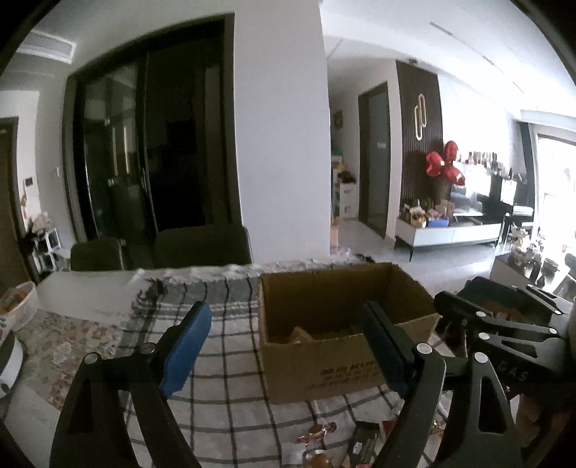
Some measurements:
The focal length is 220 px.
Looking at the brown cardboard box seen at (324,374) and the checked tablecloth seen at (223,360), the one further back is the checked tablecloth.
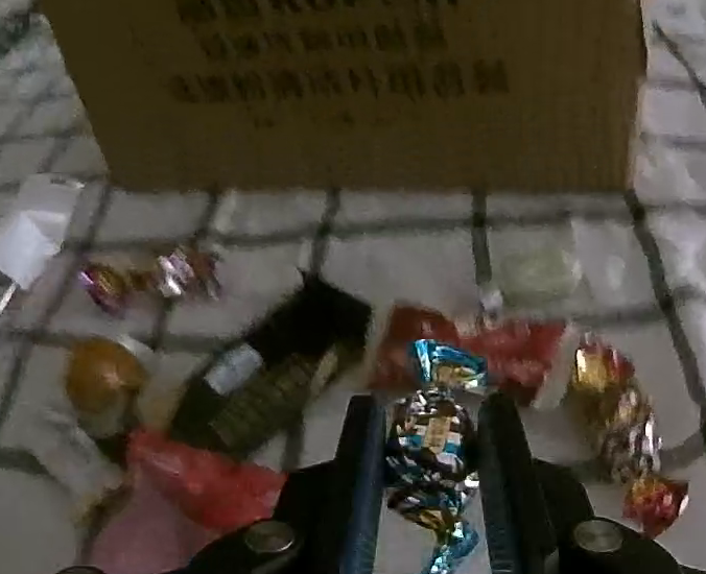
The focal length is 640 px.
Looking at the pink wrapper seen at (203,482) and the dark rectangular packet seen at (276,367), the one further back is the dark rectangular packet.
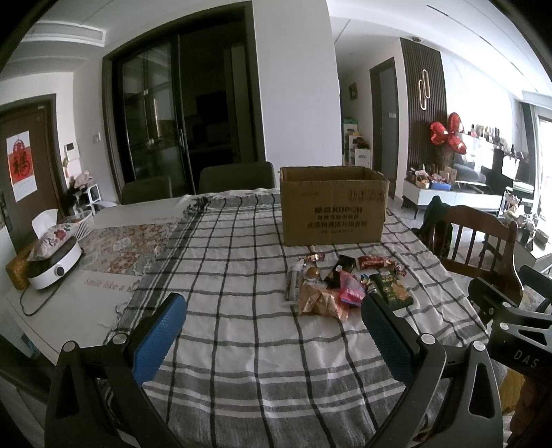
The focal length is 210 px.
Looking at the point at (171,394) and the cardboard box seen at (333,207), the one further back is the cardboard box seen at (333,207).
